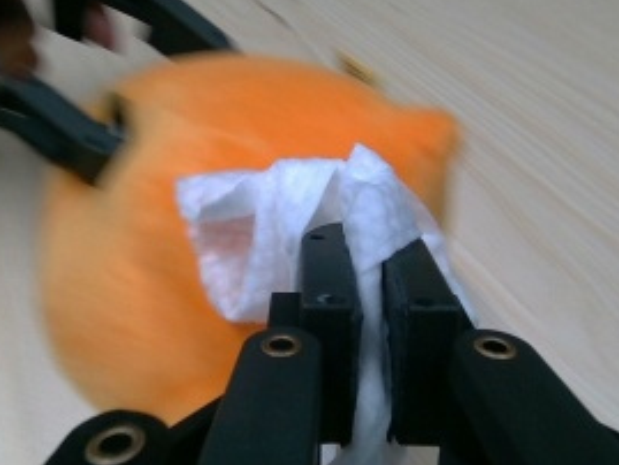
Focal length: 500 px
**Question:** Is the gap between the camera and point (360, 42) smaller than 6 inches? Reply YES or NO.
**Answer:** NO

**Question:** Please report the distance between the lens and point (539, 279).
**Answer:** Estimated at 8.3 inches.

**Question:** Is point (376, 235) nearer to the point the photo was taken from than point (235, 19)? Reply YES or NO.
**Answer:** YES

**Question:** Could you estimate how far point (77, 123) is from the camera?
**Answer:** I'd say 5.5 inches.

